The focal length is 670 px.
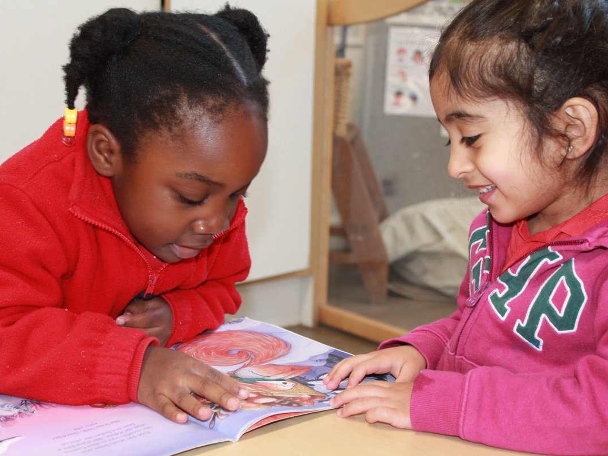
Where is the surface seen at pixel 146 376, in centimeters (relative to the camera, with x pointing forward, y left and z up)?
(62, 15, -14)

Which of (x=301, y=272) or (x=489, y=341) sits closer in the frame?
(x=489, y=341)

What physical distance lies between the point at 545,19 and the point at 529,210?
0.19 meters

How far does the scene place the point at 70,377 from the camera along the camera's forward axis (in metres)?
0.62

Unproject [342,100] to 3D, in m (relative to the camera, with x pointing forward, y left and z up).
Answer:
(1.98, -0.11, 0.38)

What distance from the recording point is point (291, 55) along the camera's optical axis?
1.85 m

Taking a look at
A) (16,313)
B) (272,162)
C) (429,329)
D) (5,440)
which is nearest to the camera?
(5,440)

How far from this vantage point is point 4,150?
1.38 meters

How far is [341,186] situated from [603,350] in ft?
4.97

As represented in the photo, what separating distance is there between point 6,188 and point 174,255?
0.64ft

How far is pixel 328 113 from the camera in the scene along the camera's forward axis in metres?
1.98

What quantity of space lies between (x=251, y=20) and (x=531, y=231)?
41cm

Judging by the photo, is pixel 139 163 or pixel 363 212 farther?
pixel 363 212

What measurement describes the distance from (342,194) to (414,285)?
37 cm

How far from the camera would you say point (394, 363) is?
28.3 inches

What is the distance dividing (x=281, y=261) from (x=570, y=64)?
1406 millimetres

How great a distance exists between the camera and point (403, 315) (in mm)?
1890

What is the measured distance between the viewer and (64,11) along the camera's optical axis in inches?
54.9

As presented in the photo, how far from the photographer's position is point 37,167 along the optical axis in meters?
0.71

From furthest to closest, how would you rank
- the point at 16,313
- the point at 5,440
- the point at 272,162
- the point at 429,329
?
the point at 272,162 → the point at 429,329 → the point at 16,313 → the point at 5,440

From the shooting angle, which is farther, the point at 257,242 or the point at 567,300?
the point at 257,242

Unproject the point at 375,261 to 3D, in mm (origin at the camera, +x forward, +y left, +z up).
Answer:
(1988, -212, -101)

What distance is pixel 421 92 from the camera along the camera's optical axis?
1.80 meters
